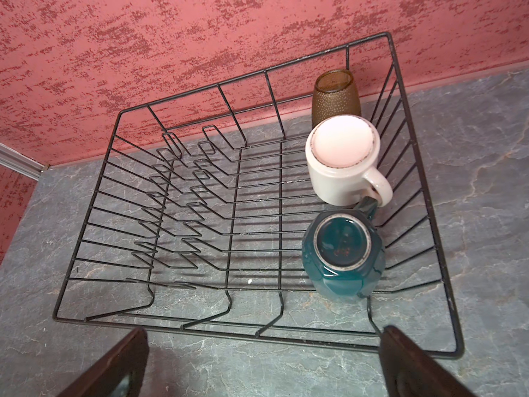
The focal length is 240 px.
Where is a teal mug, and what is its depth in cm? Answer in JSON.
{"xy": [343, 246], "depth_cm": 20.1}
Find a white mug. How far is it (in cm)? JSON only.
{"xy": [343, 142], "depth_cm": 27.2}
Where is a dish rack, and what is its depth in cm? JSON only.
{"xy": [202, 211], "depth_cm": 43.6}
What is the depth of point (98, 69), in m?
0.409
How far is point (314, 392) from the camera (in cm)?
28.4
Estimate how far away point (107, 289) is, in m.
0.447
